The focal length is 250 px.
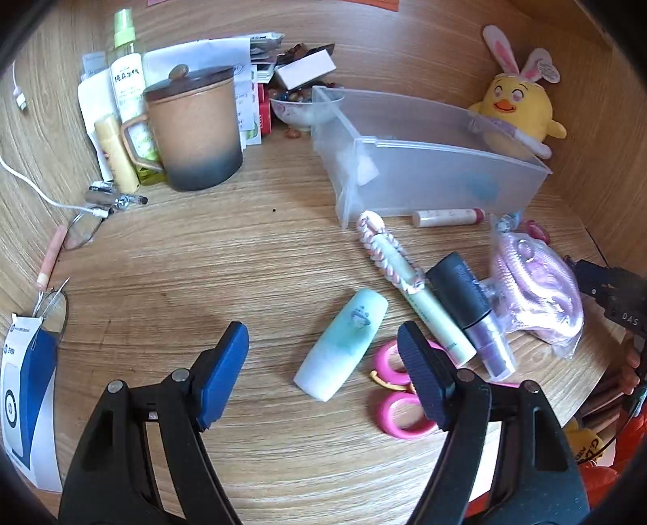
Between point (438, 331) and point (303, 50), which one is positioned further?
point (303, 50)

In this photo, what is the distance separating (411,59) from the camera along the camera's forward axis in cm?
30.0

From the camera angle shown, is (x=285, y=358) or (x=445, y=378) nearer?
(x=445, y=378)

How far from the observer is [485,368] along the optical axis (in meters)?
0.127

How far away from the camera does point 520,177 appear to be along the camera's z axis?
18.9 cm

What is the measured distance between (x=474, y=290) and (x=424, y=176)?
0.317 feet

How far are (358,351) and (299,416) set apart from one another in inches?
1.87

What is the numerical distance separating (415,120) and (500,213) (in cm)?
16.6

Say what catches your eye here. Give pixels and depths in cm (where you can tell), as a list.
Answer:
- pale green pen (429,307): 14.1 cm
- pale green tube (344,343): 12.5 cm
- lip balm stick (447,217): 20.0 cm
- black-capped marker (465,299): 12.8 cm
- brown lidded mug (194,129): 17.2 cm
- spray bottle (127,69)

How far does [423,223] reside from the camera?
0.649 feet

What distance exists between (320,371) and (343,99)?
28.4 cm

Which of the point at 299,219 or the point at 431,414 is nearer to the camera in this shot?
the point at 431,414

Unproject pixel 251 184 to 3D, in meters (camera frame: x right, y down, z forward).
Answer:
(-0.072, -0.077, 0.232)

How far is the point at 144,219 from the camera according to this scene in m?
0.196

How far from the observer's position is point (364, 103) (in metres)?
0.257

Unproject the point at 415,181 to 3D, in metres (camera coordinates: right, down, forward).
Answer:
(0.072, -0.063, 0.178)

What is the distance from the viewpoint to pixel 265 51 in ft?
0.688

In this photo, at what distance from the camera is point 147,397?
0.060 m
